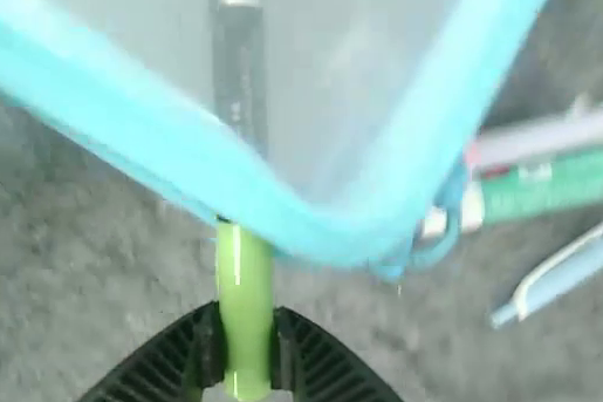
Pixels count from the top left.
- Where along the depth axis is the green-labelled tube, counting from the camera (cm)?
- It's roughly 12 cm from the lens.
